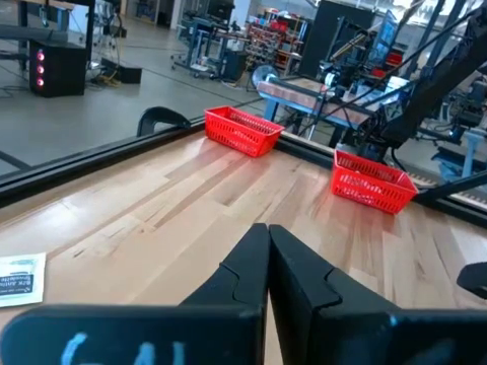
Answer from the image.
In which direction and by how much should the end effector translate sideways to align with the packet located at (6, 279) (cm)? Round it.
Left by 21 centimeters
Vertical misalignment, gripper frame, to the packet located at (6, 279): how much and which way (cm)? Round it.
Down by 11 centimeters
